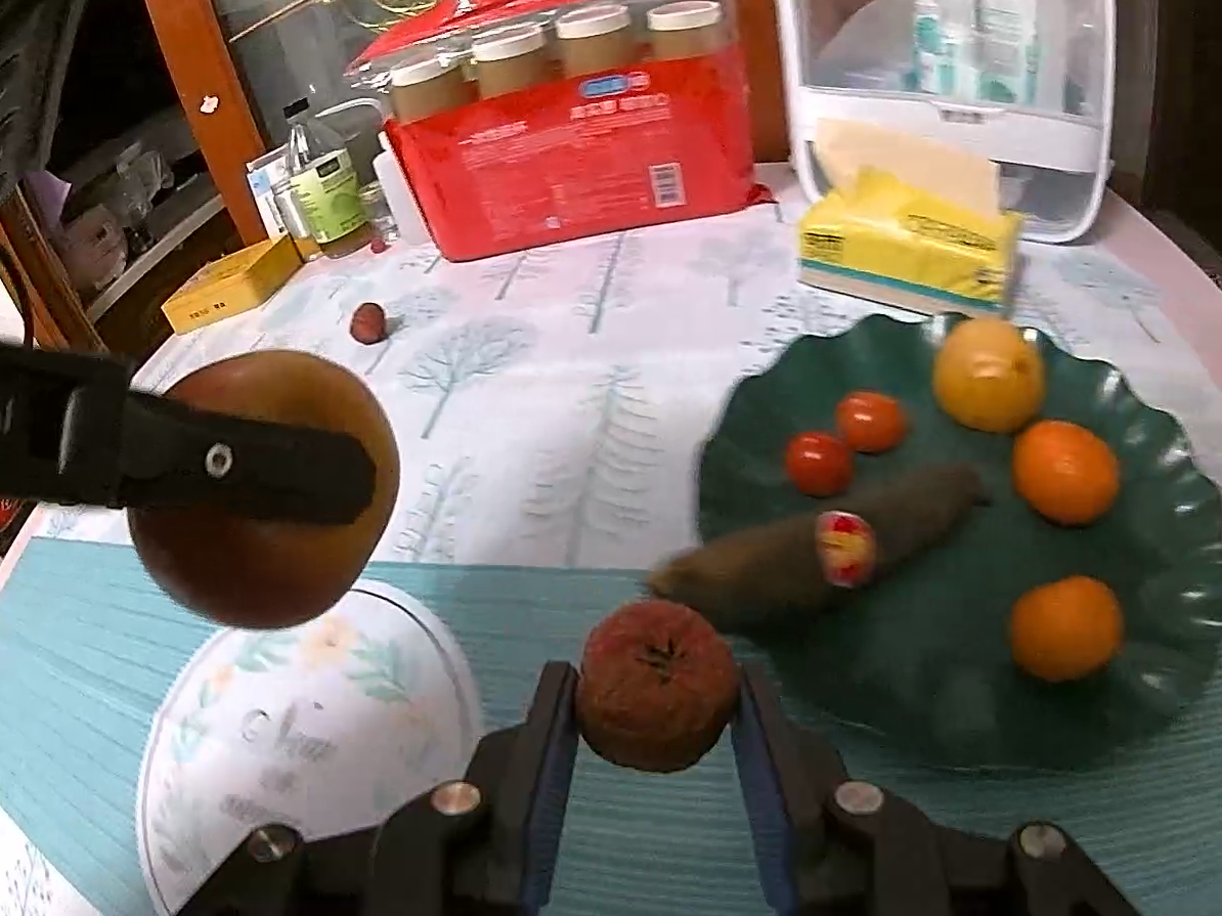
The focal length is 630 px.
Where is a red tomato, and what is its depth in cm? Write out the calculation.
Location: (818, 461)
Edge pixels: (785, 464), (853, 464)
Span in the image = 853 - 785 = 68 px
Actual span: about 2.9 cm
Depth = focal length * actual span / span in the image = 630 * 2.9 / 68 = 26.9 cm
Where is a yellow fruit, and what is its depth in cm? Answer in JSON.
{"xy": [989, 373], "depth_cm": 24.6}
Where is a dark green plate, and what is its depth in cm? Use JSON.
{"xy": [915, 659], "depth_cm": 20.5}
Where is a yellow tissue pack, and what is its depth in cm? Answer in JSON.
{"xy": [881, 238], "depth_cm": 33.1}
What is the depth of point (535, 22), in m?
0.357
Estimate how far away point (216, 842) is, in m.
0.198
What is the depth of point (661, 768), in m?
0.107
